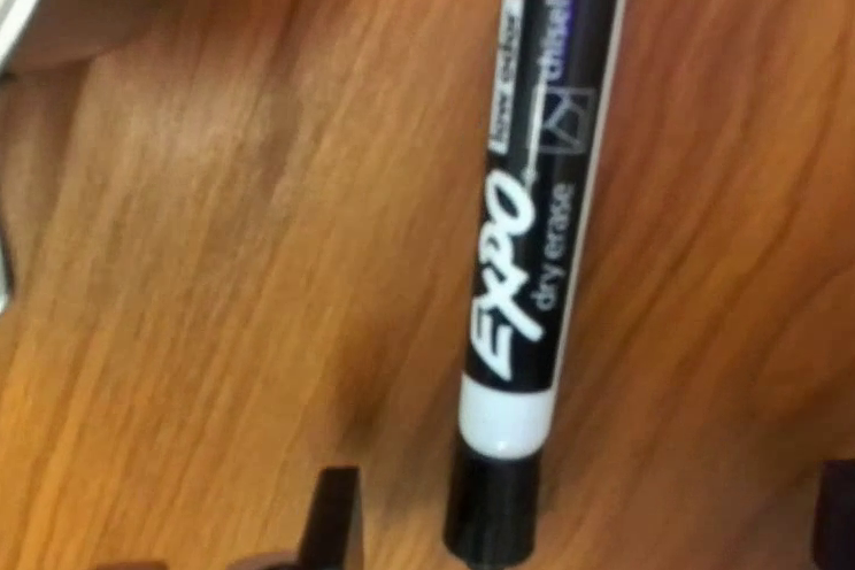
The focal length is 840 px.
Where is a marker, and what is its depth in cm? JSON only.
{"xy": [561, 14], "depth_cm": 11.4}
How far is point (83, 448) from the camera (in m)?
0.167
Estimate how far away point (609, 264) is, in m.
0.144
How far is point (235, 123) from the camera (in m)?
0.137
